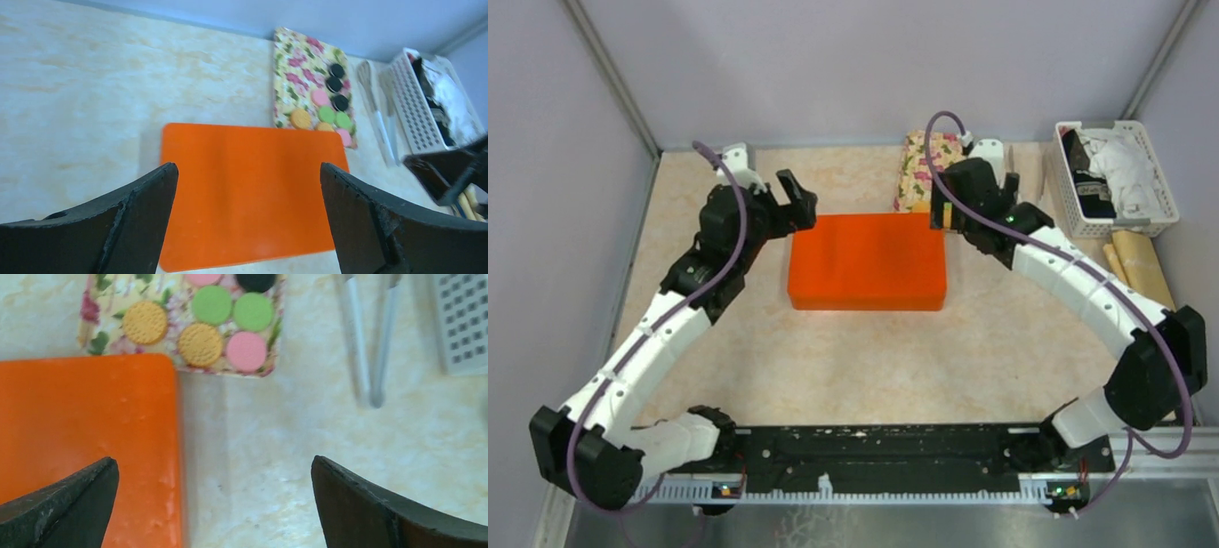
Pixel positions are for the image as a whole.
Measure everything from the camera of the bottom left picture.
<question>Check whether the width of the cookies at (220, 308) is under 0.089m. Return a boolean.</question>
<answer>True</answer>
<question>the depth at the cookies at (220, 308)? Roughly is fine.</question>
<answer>~0.35m.</answer>
